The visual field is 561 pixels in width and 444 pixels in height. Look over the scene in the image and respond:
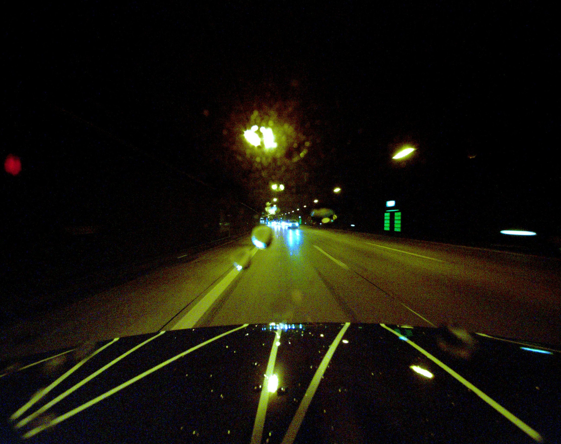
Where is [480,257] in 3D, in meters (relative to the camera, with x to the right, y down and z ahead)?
(8.24, 1.40, 8.17)

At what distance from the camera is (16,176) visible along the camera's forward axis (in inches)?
154

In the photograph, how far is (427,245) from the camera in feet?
40.5

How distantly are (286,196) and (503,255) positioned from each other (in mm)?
20786

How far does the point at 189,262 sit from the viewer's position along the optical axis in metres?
8.92

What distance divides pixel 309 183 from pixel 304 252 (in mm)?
8389

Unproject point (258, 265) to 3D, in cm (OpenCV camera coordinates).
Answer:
(-88, 161, 770)

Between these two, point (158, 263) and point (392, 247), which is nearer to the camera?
point (158, 263)

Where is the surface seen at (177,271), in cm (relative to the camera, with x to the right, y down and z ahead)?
(-381, 172, 719)

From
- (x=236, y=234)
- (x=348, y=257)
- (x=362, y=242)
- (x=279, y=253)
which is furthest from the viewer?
(x=236, y=234)

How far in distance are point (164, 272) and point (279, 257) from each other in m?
4.65

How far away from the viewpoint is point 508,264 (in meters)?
6.90

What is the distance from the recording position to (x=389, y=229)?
19698mm

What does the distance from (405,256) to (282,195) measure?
1826 centimetres

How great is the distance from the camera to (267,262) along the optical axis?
27.1ft

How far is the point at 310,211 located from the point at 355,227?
33851 mm

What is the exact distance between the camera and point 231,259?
914 centimetres

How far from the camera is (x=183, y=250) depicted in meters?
10.6

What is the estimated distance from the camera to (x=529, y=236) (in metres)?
8.57

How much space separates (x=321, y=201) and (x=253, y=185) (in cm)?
1625

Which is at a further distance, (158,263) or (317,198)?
(317,198)

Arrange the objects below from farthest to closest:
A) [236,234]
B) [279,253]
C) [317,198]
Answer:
1. [317,198]
2. [236,234]
3. [279,253]

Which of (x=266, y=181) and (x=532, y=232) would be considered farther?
(x=266, y=181)
